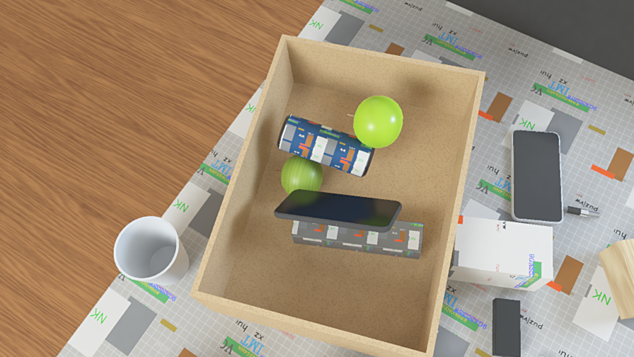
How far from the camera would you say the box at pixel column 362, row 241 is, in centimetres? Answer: 77.0
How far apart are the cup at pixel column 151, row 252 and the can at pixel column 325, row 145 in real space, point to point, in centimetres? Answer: 30.5
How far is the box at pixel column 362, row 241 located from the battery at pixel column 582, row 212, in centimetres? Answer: 32.4
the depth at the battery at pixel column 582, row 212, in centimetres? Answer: 79.6
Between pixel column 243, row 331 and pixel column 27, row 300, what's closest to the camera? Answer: pixel column 243, row 331
